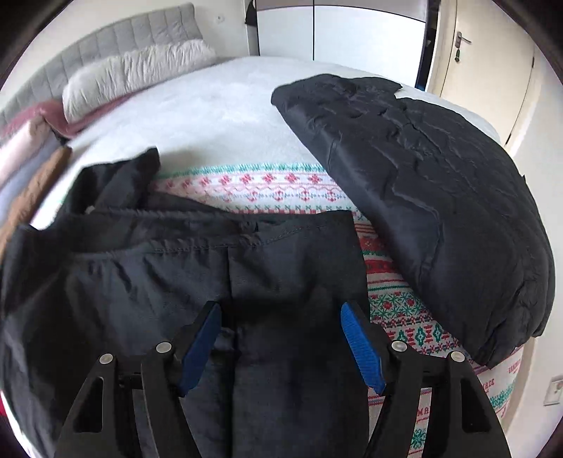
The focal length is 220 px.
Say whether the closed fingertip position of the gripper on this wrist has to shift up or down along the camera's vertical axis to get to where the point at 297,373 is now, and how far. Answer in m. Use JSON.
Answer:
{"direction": "down", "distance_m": 0.041}

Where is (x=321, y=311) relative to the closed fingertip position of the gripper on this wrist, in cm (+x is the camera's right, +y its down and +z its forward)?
(2.4, 0.5, 0.7)

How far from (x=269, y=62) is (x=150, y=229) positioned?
107.9cm

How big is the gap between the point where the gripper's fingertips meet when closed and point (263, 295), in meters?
0.018

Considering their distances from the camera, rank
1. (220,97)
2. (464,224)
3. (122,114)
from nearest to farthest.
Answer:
1. (464,224)
2. (220,97)
3. (122,114)

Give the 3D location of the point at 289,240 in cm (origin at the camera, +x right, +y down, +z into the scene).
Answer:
(0.5, -0.5, 15.4)

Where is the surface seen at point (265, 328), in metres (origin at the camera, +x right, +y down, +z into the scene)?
(-0.010, 0.052, 0.135)

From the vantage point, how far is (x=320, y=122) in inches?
9.84

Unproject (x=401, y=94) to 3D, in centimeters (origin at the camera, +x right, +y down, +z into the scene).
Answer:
(36.7, -47.2, 47.0)

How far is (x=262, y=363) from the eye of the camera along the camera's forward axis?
0.406 feet

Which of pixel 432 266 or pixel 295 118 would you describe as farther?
pixel 295 118

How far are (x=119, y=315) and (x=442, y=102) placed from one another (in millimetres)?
982

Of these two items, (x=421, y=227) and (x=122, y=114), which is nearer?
(x=421, y=227)

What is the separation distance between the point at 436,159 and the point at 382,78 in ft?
1.977

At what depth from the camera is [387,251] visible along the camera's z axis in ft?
0.614

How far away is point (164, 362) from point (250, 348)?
76 millimetres

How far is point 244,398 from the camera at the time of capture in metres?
0.113

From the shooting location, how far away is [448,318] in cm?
12.7

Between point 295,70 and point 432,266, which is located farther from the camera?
point 295,70

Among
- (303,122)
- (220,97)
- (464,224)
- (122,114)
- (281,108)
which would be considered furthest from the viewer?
(122,114)

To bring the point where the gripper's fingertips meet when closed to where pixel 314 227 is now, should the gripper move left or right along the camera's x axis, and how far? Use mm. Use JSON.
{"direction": "right", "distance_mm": 23}

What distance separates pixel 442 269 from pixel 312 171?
19.1 cm

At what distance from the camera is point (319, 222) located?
159 mm

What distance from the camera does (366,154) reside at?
0.676 ft

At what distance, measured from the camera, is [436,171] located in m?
0.198

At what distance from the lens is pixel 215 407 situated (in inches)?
4.28

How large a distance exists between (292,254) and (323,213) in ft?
0.137
